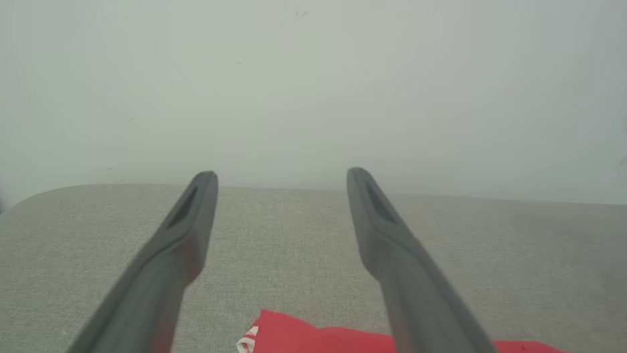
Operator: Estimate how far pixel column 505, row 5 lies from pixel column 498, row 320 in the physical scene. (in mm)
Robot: 535 mm
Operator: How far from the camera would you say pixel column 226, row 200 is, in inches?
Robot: 18.3 in
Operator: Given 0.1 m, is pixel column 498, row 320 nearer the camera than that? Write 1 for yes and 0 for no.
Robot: 0
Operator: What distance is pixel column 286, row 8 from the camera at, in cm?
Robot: 54.6 cm
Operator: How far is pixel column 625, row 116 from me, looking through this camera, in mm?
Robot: 689 mm
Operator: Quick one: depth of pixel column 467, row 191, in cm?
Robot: 74.4 cm
